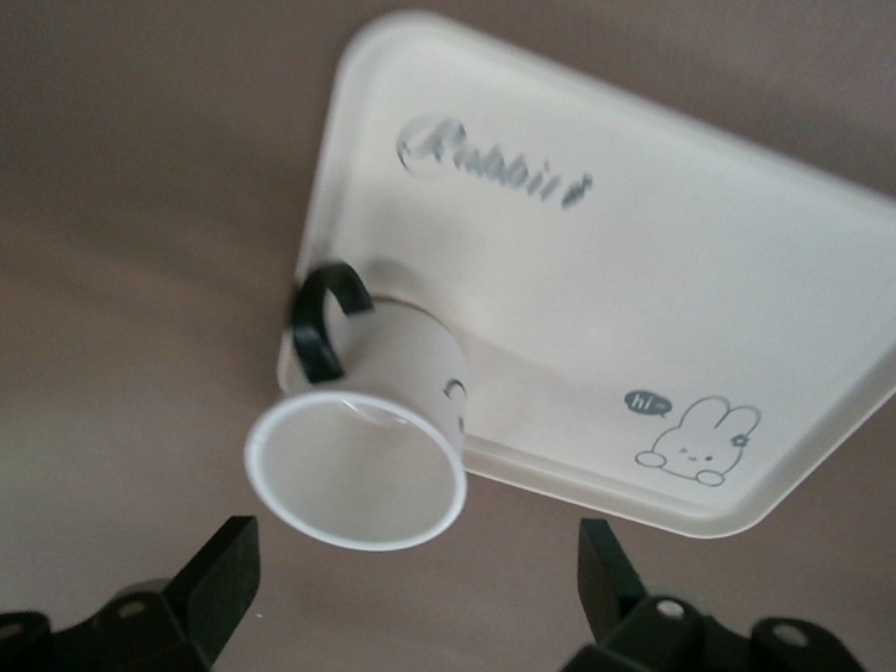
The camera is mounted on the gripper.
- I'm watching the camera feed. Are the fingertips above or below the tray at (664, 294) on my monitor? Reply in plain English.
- The fingertips appear below the tray at (664, 294) in the photo.
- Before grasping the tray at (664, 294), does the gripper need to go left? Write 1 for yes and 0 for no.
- 0
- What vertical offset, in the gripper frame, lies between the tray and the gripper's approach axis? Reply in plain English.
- The tray is 76mm up.
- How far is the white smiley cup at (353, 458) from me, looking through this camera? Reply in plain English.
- That's 283mm.
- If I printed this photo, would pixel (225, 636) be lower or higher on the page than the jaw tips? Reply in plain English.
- Pixel (225, 636) is lower in the photo.
